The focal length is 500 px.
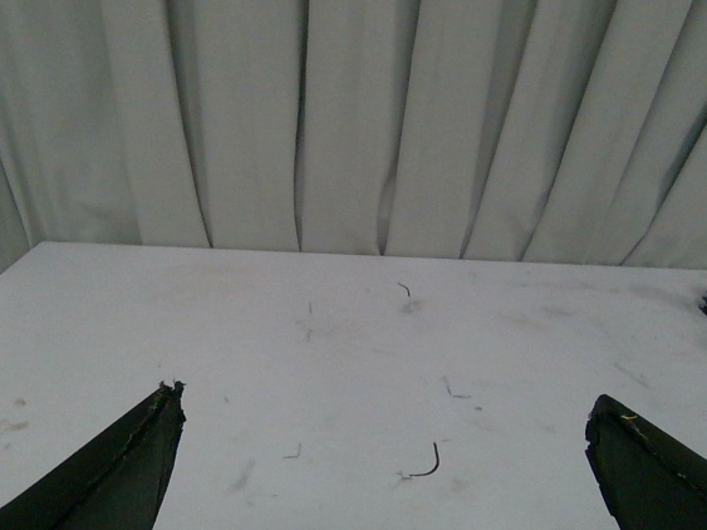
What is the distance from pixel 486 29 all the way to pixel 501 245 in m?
0.28

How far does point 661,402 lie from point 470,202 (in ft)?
1.02

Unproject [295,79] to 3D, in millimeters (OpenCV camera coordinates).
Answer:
(-65, -206, 562)

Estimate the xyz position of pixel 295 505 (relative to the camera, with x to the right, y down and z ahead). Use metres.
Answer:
(-0.042, 0.177, 0.359)

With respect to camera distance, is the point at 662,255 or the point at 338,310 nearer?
the point at 338,310

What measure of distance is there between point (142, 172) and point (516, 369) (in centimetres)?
49.5

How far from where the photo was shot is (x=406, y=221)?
2.193 ft

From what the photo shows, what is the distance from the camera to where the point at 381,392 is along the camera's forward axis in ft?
1.54

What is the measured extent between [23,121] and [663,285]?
83.9cm

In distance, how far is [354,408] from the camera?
448mm

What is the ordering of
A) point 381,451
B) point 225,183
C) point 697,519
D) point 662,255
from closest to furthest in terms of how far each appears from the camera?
1. point 697,519
2. point 381,451
3. point 225,183
4. point 662,255

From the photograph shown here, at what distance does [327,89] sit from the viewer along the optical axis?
567mm

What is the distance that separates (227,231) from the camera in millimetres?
682

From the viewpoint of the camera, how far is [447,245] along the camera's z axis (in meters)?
0.69

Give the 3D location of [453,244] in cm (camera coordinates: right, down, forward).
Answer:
(13.6, -2.8, 69.0)

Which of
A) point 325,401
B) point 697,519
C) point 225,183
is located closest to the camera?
point 697,519

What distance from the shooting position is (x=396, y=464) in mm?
398

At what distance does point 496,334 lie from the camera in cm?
56.1

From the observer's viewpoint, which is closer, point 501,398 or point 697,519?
point 697,519

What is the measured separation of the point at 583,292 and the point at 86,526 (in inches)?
26.58

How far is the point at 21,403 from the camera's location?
0.43 metres

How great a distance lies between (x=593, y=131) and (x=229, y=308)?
1.527 ft

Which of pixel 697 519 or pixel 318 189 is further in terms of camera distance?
pixel 318 189
